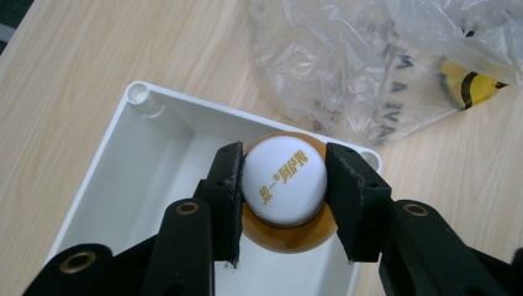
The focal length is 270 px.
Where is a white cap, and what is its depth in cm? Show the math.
Pixel: (284, 179)
Edge pixels: (284, 136), (284, 226)
Apparent size = 226 − 136 = 90 px
Real size ≈ 3.1 cm
Distance = focal length × real size / apparent size = 270 × 3.1 / 90 = 9.3 cm
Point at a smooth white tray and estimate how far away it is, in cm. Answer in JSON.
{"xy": [169, 130], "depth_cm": 25.3}
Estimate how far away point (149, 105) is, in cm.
20.8
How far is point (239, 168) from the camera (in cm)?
9.3
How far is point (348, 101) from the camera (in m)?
0.209
